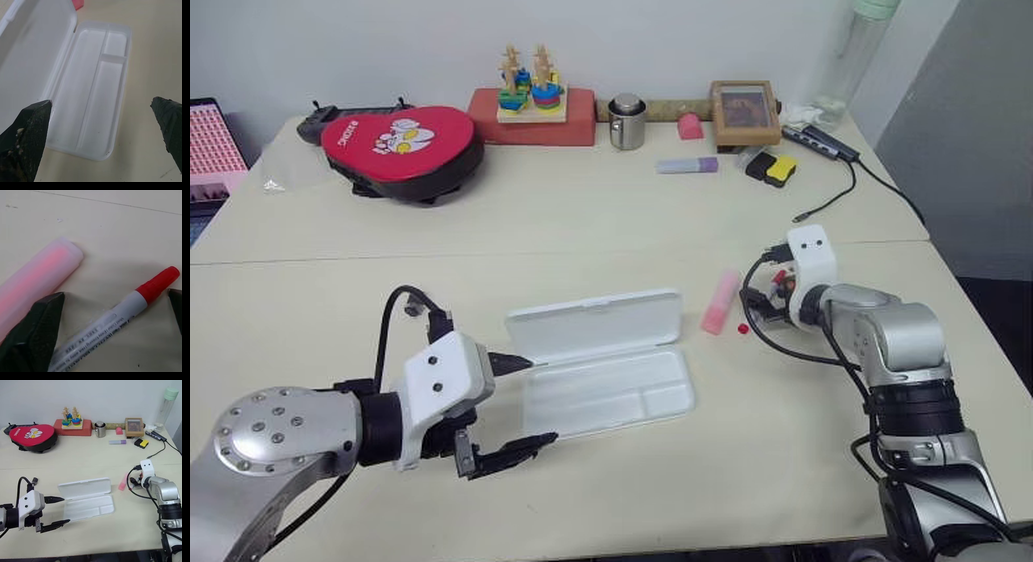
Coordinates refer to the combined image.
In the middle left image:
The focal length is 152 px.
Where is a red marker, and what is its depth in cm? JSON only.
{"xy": [150, 288], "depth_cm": 9.7}
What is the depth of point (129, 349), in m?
0.092
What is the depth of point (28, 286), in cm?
9.6
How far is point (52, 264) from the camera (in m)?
0.102
